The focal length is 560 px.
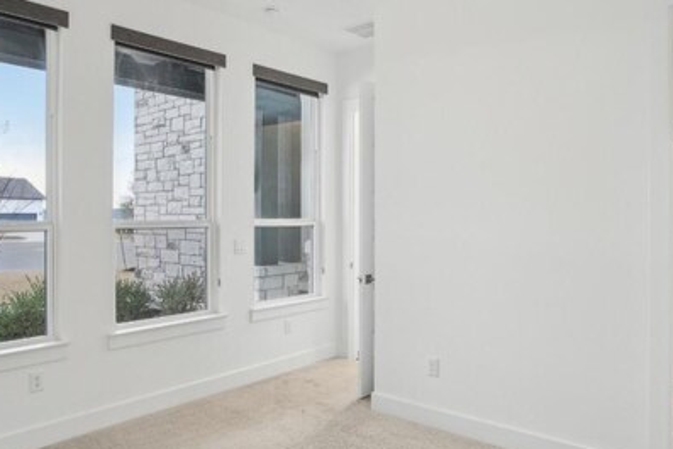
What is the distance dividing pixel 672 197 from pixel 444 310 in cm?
140

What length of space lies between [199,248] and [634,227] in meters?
2.90

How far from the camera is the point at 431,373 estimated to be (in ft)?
11.4

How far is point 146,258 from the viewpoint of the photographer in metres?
3.88

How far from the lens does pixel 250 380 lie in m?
4.39

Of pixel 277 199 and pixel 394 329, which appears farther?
pixel 277 199

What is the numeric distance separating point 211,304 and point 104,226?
41.0 inches

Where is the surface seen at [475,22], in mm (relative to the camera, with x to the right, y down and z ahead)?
(822, -1189, 3256)

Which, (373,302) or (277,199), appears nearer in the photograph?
(373,302)

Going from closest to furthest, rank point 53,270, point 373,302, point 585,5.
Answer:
point 585,5, point 53,270, point 373,302

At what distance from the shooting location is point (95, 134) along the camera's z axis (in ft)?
11.5

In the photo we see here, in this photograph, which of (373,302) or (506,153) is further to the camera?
(373,302)

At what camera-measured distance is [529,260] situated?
3043mm

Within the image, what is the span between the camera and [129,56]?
12.4ft

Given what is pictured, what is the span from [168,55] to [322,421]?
2.65m

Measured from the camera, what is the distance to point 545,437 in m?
2.97

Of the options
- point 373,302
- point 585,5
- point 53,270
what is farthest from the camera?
point 373,302

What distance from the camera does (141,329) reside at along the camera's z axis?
3730 millimetres

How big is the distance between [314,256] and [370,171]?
1314 mm

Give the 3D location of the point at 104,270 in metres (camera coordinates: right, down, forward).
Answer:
(-1.45, 0.29, 3.56)

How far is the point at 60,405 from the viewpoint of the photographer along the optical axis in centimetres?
334

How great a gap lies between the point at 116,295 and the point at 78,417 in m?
0.76

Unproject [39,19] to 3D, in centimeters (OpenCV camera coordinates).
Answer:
(-168, -116, 322)
